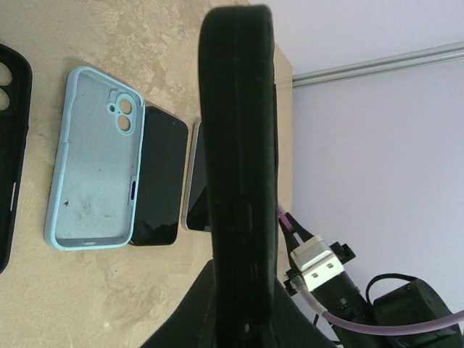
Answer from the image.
The black phone case seen at column 13, row 117 is at a depth of 191 millimeters.
The span of the dark phone seen at column 164, row 133 along its longest direction is 145 millimeters.
From the camera's viewpoint, the farther of the blue case seen at column 90, row 213 and the dark phone seen at column 164, row 133 is the dark phone.
